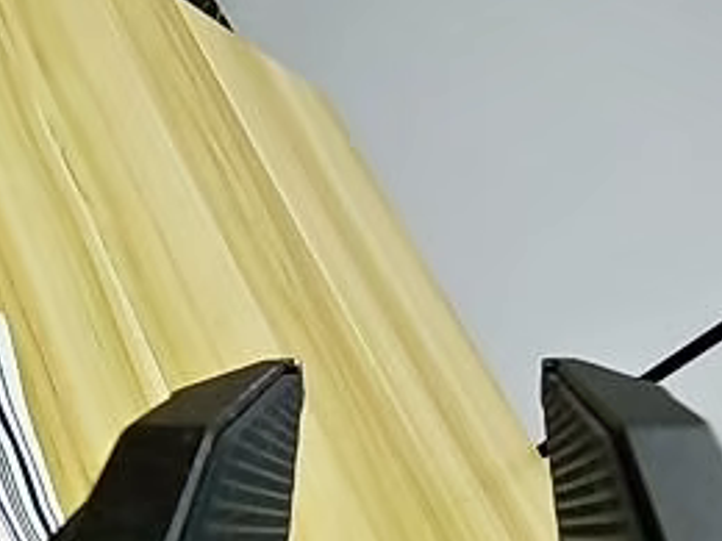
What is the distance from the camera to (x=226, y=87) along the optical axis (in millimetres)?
795

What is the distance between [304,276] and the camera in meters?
0.675

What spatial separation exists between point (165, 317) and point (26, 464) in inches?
6.09

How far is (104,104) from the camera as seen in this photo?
594 mm

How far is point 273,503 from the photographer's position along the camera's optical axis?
88 millimetres

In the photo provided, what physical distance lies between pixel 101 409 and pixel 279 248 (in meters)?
0.288

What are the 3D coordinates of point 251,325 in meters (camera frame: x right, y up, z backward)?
(-0.071, -0.037, -0.561)

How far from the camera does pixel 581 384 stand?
0.287 ft

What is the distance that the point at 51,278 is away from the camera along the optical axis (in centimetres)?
43.5

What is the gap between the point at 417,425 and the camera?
661 millimetres

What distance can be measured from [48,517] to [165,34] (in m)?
0.520

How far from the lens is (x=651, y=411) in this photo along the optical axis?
77 millimetres

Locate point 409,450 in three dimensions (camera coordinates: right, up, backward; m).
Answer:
(0.037, -0.137, -0.627)

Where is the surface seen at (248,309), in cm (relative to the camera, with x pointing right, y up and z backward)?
(-7.5, -2.7, -57.4)

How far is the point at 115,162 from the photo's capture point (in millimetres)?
559
